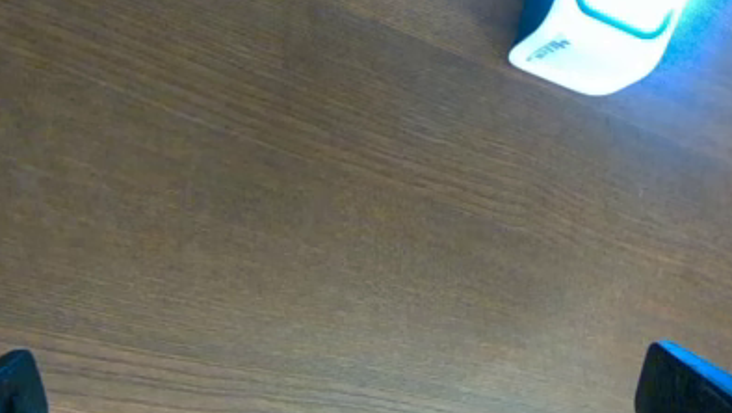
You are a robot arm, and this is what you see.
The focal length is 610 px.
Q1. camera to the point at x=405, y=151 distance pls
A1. The camera is 0.412 metres from the point at x=405, y=151.

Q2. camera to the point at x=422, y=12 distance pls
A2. The camera is 0.420 metres from the point at x=422, y=12.

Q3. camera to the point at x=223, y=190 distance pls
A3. The camera is 0.371 metres from the point at x=223, y=190.

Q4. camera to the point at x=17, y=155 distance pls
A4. The camera is 0.334 metres from the point at x=17, y=155.

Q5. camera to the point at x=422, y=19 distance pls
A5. The camera is 0.420 metres from the point at x=422, y=19.

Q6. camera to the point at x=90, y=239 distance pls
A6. The camera is 0.345 metres from the point at x=90, y=239.

